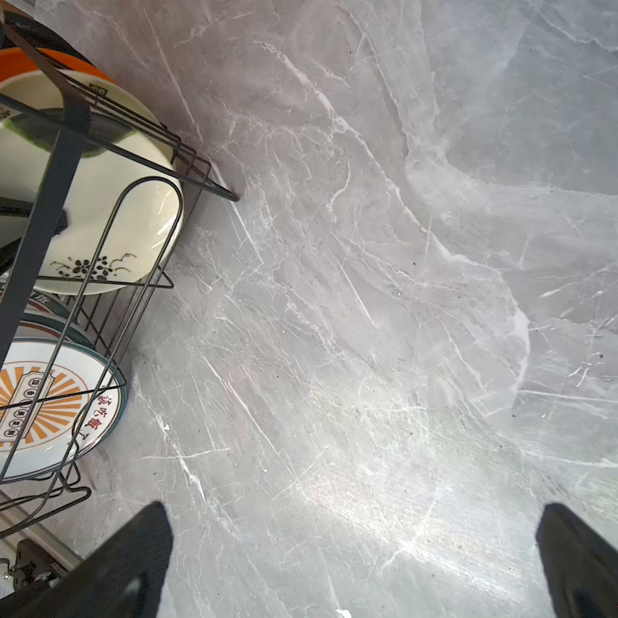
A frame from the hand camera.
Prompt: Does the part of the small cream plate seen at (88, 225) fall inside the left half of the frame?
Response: Yes

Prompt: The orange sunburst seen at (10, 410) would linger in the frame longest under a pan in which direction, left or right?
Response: Left

